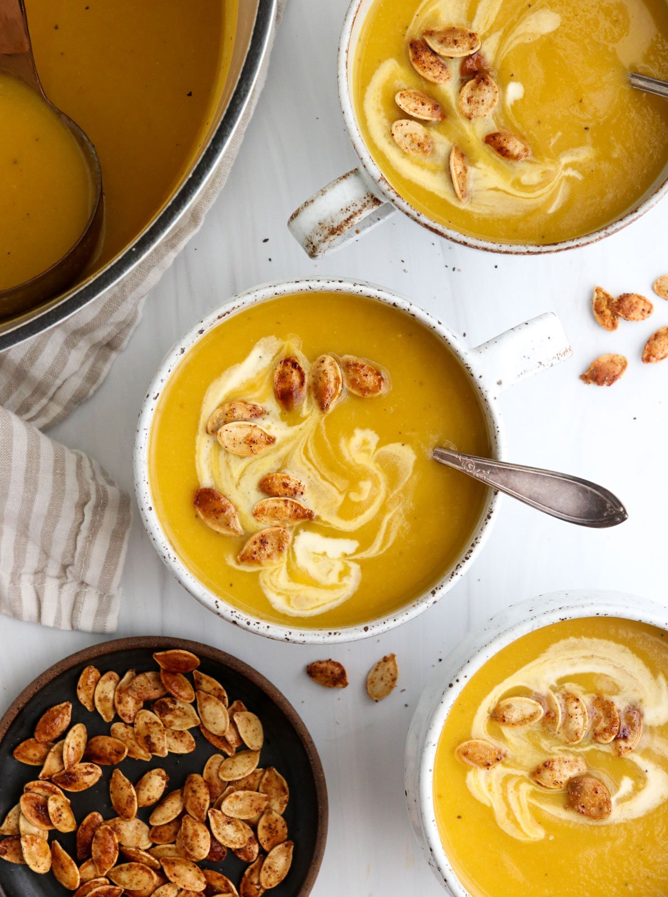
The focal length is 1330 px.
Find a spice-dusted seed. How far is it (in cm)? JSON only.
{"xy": [452, 41], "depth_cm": 43.6}
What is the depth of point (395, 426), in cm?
43.3
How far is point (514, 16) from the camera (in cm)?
44.0
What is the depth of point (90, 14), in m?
0.42
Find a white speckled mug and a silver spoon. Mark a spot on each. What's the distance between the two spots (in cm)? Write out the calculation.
White speckled mug: at (482, 375), depth ≈ 42.4 cm
Silver spoon: at (543, 490), depth ≈ 43.4 cm
Difference across the image ≈ 4.2 cm
Depth difference = 43.4 - 42.4 = 1.0 cm
Straight-line distance = sqrt(difference across the image^2 + depth difference^2) = sqrt(4.2^2 + 1.0^2) = 4.3 cm
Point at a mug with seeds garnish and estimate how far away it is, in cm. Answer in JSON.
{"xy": [322, 455], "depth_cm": 43.8}
